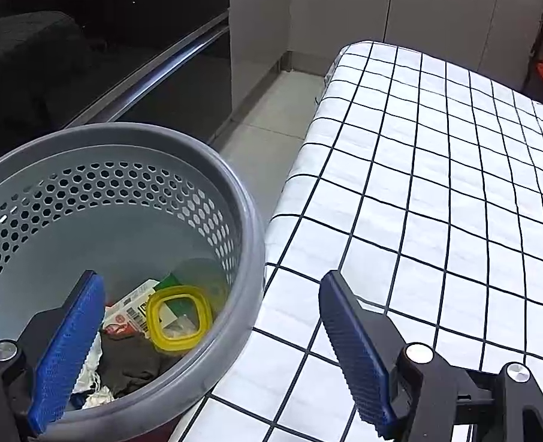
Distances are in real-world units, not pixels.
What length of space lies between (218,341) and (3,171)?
0.25m

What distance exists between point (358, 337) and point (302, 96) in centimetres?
121.2

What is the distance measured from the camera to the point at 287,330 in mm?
213

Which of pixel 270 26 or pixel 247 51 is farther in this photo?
pixel 270 26

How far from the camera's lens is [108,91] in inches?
18.69

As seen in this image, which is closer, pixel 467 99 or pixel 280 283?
pixel 280 283

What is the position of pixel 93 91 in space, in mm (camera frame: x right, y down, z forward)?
(-243, -179, 446)

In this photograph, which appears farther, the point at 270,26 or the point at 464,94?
the point at 270,26

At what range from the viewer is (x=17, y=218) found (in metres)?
0.29

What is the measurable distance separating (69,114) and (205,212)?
0.27 m

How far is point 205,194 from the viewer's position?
29.8 cm

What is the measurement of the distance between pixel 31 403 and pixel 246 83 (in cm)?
103.3

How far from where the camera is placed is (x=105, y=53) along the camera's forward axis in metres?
0.44

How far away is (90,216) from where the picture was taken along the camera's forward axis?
35.2 cm

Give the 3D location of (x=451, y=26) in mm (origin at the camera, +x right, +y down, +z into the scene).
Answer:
(616, -607, 986)

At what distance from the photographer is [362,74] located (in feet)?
1.45

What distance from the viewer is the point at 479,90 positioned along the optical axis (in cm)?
44.4
